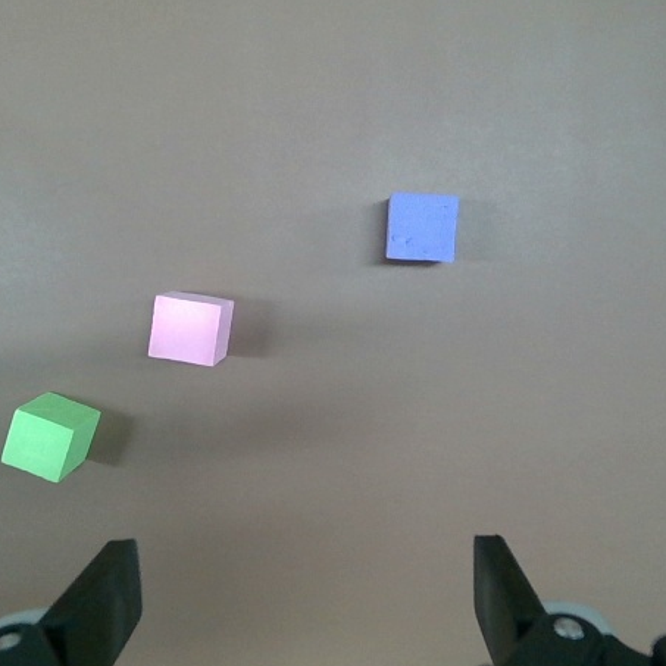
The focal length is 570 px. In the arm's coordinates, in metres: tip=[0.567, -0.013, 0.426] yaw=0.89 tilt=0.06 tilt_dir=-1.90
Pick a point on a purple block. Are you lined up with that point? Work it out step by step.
Purple block: pixel (422, 218)
Spot straight below the gripper: (353, 338)
Gap right in the image ≈ 0.066 m
Gap up in the image ≈ 0.118 m
Image right, in the arm's axes = (cos(yaw), sin(yaw)) = (cos(0.89), sin(0.89)) = (0.629, 0.777)
Image up, in the arm's axes = (-sin(yaw), cos(yaw)) = (-0.777, 0.629)
Move = gap right × image right + gap up × image up = 0.066 × (0.629, 0.777) + 0.118 × (-0.777, 0.629) = (-0.050, 0.126) m
New position = tip + move = (0.567, -0.013) + (-0.050, 0.126) = (0.517, 0.113) m
Length of the move = √((-0.050)² + 0.126²) = 0.136 m
Lined up (within 0.02 m)? 0.136 ≥ 0.02, so no
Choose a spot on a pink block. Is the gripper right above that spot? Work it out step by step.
Pink block: pixel (190, 331)
Spot straight below the gripper: (353, 338)
Gap right in the image ≈ -0.147 m
Gap up in the image ≈ 0.018 m
Image right, in the arm's axes = (cos(yaw), sin(yaw)) = (cos(0.89), sin(0.89)) = (0.629, 0.777)
Image up, in the arm's axes = (-sin(yaw), cos(yaw)) = (-0.777, 0.629)
Move = gap right × image right + gap up × image up = -0.147 × (0.629, 0.777) + 0.018 × (-0.777, 0.629) = (-0.106, -0.103) m
New position = tip + move = (0.567, -0.013) + (-0.106, -0.103) = (0.461, -0.116) m
Length of the move = √((-0.106)² + (-0.103)²) = 0.148 m
Lined up (within 0.02 m)? 0.148 ≥ 0.02, so no
